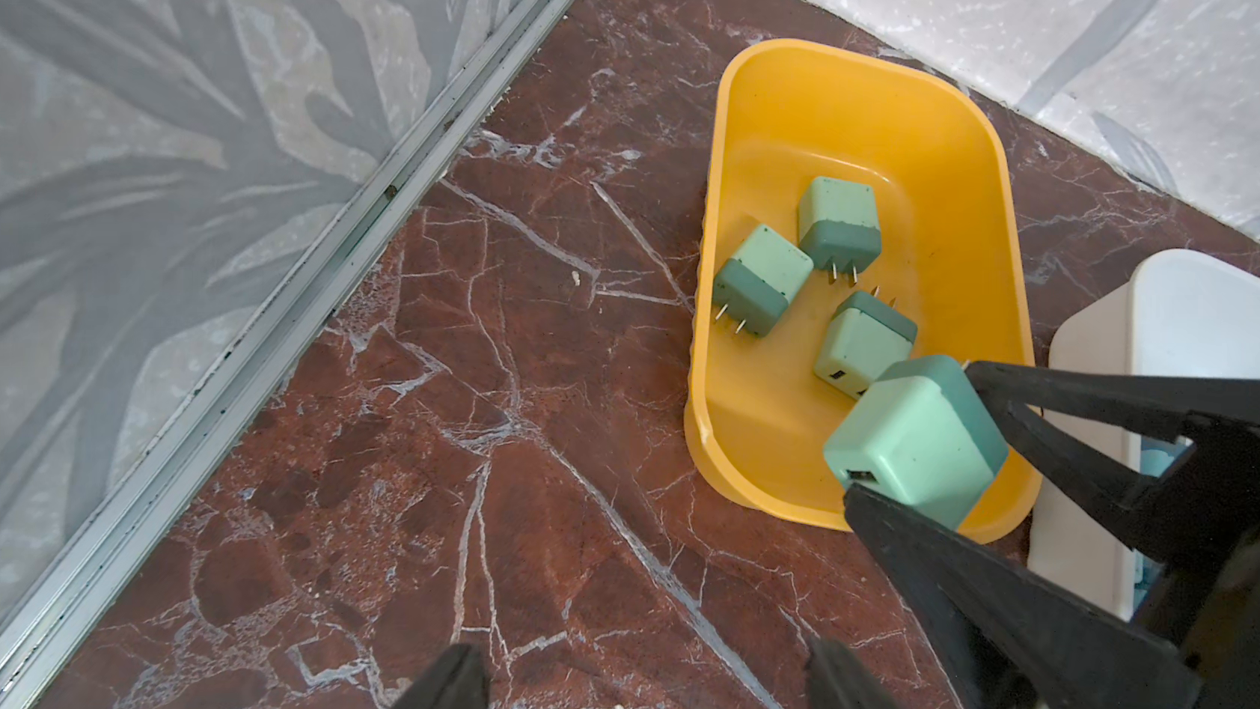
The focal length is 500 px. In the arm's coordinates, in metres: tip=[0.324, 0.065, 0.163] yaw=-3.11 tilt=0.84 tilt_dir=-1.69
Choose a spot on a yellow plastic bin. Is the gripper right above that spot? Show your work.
Yellow plastic bin: pixel (860, 93)
Going straight down, the gripper lands at: (592, 616)
Gap right in the image ≈ 0.145 m
Gap up in the image ≈ 0.266 m
Image right, in the arm's axes = (cos(yaw), sin(yaw)) = (cos(-3.11), sin(-3.11)) = (-1.000, -0.032)
Image up, in the arm's axes = (-sin(yaw), cos(yaw)) = (0.032, -1.000)
Move = gap right × image right + gap up × image up = 0.145 × (-1.000, -0.032) + 0.266 × (0.032, -1.000) = (-0.136, -0.271) m
Goal = tip + move = (0.324, 0.065) + (-0.136, -0.271) = (0.188, -0.206) m
Distance to move = √((-0.136)² + (-0.271)²) = 0.303 m
Lined up (within 0.02 m)? 0.303 ≥ 0.02, so no
